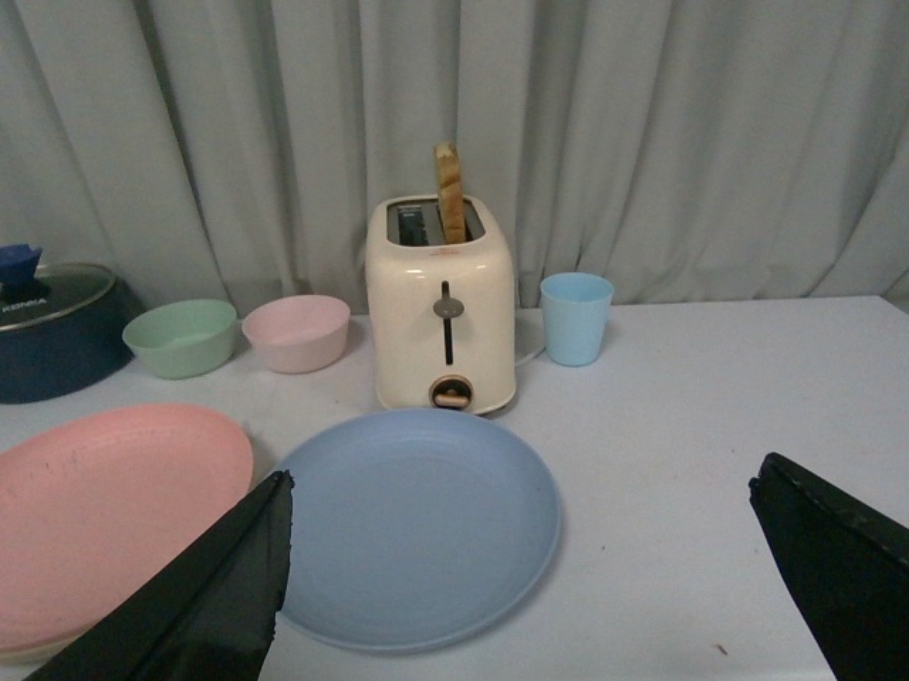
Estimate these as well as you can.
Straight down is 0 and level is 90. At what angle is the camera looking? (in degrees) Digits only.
60
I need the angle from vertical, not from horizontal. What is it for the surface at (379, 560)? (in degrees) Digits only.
89
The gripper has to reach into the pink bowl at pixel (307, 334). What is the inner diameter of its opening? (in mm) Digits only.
102
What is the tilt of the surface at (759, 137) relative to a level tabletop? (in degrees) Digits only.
86
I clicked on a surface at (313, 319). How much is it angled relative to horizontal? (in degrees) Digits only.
64
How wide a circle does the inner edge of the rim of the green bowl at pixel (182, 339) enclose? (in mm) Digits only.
105
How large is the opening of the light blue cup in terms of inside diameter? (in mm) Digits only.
73
